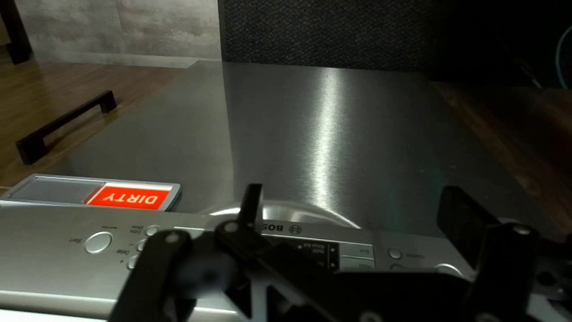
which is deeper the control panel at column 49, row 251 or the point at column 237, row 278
I'd go with the control panel at column 49, row 251.
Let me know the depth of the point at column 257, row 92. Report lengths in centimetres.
That's 69.6 cm.
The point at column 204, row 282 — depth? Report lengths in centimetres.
11.4 cm from the camera.
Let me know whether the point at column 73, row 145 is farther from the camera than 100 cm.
no
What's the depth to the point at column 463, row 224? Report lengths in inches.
5.5 in.
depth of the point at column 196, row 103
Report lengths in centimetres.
It's roughly 62.7 cm from the lens.
